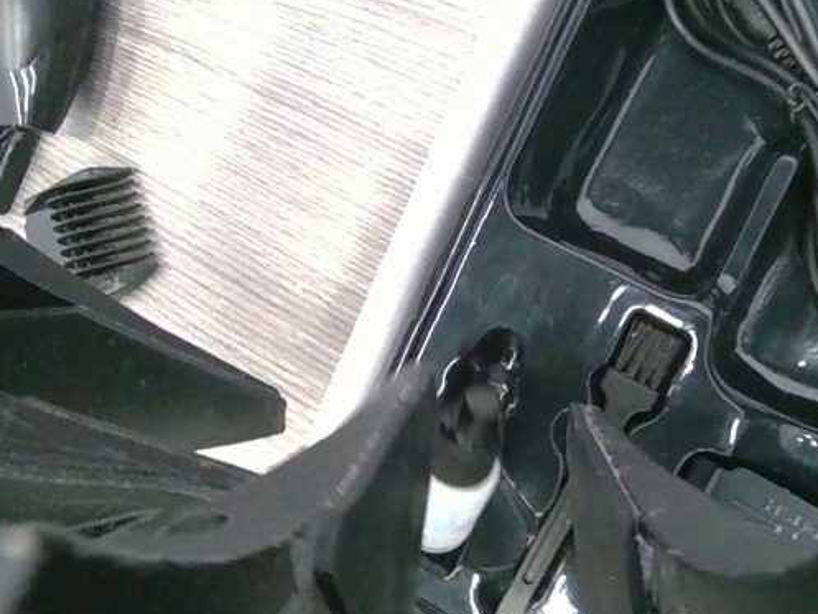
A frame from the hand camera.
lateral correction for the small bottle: Left by 0.7 centimetres.
